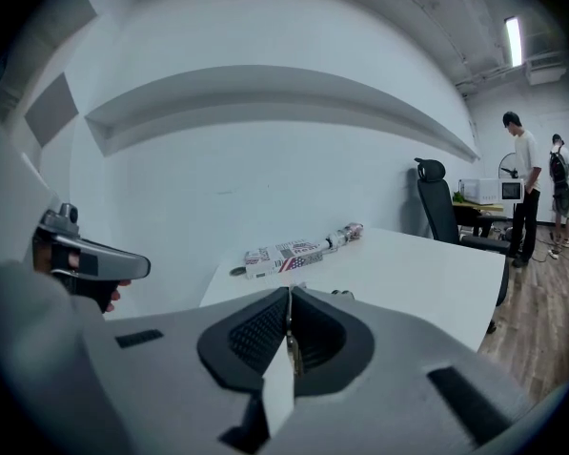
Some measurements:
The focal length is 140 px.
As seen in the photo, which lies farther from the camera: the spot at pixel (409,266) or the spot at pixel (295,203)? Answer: The spot at pixel (295,203), it's more distant.
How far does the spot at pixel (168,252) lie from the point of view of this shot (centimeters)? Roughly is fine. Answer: Around 51 centimeters.
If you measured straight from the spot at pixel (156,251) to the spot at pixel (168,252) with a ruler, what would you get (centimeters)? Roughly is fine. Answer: About 6 centimeters.
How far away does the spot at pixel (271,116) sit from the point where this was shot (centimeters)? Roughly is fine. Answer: It's 53 centimeters away.
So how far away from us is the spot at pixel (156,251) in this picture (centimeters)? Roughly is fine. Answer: I'd estimate 49 centimeters.
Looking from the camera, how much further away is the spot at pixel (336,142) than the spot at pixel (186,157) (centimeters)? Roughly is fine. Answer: 15 centimeters.
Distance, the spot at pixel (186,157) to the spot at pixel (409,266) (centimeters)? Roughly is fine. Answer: approx 85 centimeters
